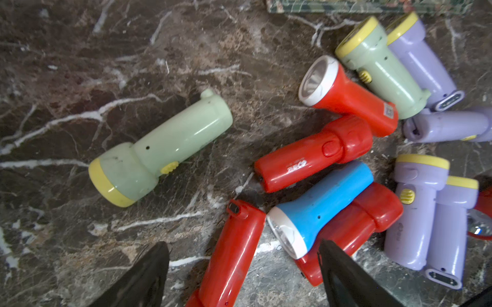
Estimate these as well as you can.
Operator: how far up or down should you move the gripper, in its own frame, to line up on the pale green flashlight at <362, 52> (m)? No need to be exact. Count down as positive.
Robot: -0.10
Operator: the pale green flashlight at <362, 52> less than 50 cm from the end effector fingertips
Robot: Yes
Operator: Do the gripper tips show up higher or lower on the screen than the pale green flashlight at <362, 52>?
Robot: Lower
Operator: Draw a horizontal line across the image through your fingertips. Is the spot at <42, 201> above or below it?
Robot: Above
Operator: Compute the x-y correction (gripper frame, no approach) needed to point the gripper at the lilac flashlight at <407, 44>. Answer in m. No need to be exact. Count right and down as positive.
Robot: (0.19, -0.10)
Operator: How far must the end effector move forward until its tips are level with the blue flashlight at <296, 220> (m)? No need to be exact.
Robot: 0.05
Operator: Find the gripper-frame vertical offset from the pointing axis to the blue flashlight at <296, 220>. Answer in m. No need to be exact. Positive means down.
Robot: 0.03
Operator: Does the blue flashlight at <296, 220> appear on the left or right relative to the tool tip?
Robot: right
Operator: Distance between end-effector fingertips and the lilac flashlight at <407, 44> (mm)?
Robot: 279
